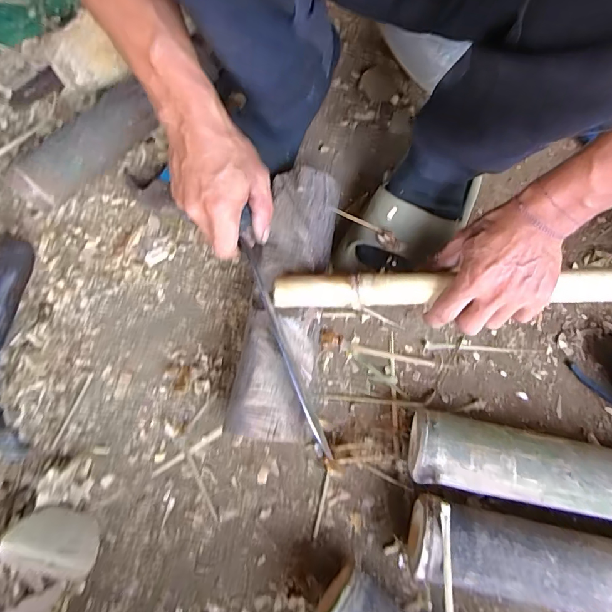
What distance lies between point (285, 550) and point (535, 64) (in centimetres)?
42.7

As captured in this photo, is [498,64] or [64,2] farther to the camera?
[64,2]

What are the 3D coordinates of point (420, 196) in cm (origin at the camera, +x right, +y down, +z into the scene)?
(11.9, -11.5, 40.8)

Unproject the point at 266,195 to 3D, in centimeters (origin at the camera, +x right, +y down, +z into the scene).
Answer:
(-3.3, -10.3, 37.4)

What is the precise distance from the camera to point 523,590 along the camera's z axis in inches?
13.30

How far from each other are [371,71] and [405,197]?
0.234 metres

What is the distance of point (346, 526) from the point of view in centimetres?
40.8

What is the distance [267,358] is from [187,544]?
0.180 m

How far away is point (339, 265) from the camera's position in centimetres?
44.0

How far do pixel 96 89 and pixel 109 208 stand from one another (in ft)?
0.510

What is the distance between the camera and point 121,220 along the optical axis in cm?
50.4

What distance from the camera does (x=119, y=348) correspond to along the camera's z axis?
18.29 inches

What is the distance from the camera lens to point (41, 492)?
42.2 centimetres

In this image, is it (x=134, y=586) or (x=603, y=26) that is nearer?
(x=603, y=26)

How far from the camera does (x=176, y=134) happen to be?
1.135 feet

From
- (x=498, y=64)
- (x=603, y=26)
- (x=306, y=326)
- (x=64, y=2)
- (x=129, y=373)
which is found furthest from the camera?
(x=64, y=2)

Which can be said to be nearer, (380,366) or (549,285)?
(549,285)

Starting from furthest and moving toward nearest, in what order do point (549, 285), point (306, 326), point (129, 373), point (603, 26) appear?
point (129, 373)
point (306, 326)
point (549, 285)
point (603, 26)

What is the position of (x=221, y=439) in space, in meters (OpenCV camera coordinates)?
(-0.077, 0.124, 0.437)

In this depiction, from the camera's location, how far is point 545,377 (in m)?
0.425

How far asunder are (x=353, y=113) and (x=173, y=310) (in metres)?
0.328

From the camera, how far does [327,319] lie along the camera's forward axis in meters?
0.454

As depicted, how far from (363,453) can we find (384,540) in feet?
0.243
